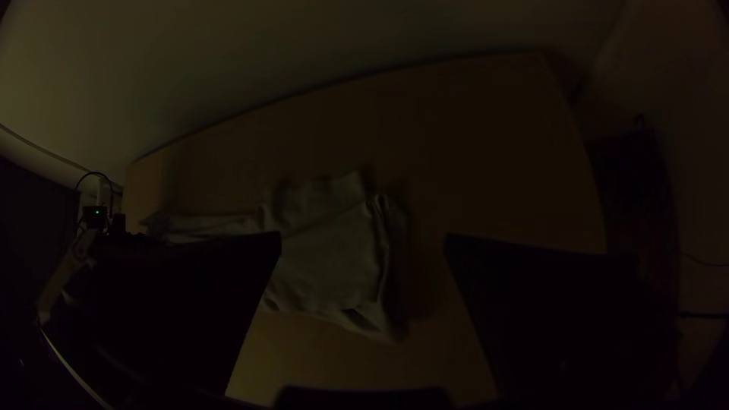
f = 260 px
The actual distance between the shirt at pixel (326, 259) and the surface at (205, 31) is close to 0.402 m.
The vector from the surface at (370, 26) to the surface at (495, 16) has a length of 0.217 m.
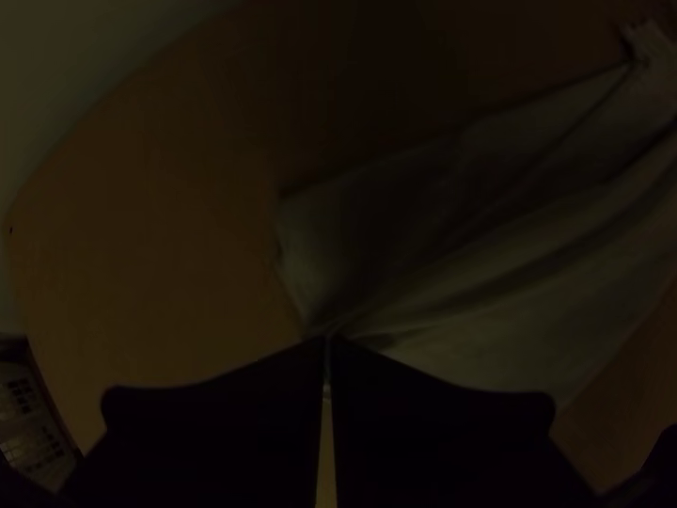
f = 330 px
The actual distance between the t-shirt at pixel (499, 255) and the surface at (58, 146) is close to 0.381 m.
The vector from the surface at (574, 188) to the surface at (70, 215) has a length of 0.383 m.
